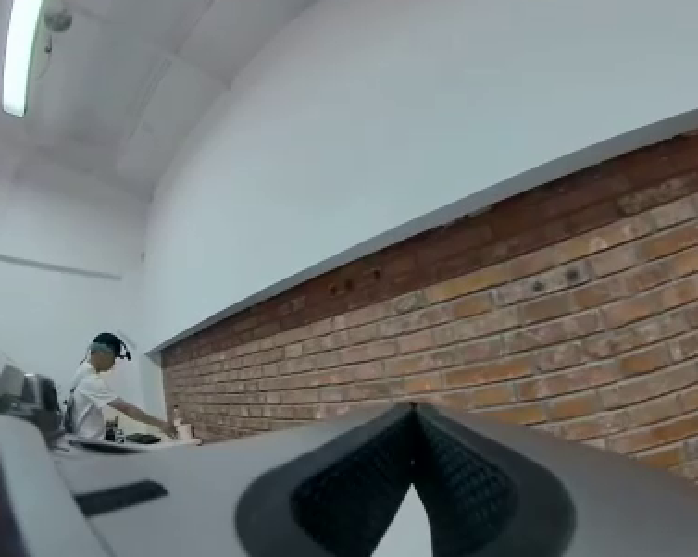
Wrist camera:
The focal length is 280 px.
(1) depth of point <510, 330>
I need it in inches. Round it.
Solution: 24 inches
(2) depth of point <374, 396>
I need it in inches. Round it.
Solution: 33 inches
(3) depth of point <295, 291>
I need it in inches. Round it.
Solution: 46 inches
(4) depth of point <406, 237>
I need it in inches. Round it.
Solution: 30 inches
